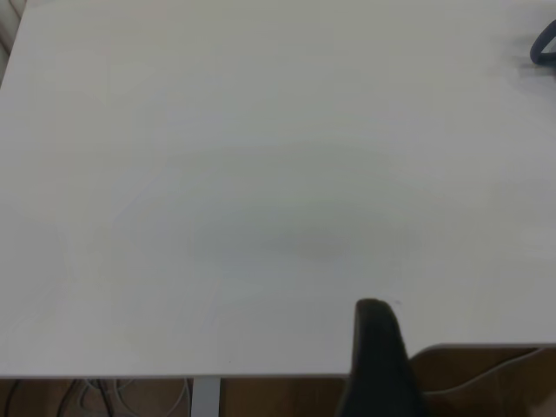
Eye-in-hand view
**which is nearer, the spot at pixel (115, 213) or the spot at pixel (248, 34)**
The spot at pixel (115, 213)

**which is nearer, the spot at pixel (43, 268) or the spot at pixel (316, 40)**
The spot at pixel (43, 268)

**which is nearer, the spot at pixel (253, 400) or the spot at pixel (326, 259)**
The spot at pixel (326, 259)

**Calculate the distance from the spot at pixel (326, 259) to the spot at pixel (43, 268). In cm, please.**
25.9 centimeters

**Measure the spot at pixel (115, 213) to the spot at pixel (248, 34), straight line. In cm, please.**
25.5 centimeters

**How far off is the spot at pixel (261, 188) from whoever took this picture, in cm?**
52.0 centimeters

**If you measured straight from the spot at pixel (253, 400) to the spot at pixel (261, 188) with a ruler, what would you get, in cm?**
59.9 centimeters

